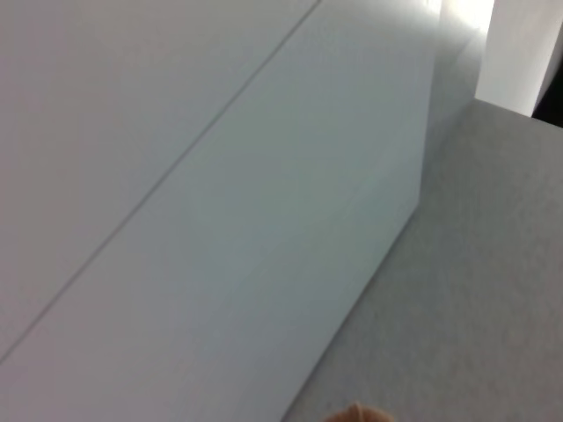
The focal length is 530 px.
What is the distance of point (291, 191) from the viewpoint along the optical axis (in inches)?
24.03

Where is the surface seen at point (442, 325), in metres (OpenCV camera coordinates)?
(0.283, 0.191, 0.914)

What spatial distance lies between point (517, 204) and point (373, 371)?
430mm

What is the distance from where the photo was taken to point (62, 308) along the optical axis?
41.3cm

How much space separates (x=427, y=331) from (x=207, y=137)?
606 mm

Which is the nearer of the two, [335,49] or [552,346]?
[335,49]

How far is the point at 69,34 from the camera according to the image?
1.125ft

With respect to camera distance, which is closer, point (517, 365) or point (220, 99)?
point (220, 99)

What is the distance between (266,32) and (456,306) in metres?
0.637

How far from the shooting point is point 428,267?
0.981 metres

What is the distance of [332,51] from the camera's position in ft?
1.875

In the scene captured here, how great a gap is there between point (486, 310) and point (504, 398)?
147mm

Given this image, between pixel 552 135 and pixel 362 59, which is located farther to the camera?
pixel 552 135

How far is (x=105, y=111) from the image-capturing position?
38.4 centimetres

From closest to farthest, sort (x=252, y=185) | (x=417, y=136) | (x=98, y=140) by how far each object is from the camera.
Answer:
(x=98, y=140) < (x=252, y=185) < (x=417, y=136)

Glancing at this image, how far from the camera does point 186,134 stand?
0.453 m

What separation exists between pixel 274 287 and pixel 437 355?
0.377m

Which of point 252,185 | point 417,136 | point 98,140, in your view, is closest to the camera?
point 98,140

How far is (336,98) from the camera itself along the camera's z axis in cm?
61.0

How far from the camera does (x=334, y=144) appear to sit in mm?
647

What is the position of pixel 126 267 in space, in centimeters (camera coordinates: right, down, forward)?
(-12.5, 4.6, 45.0)

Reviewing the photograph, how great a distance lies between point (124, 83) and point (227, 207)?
6.96 inches

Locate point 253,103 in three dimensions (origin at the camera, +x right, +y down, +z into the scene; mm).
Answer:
(-20, -104, 504)
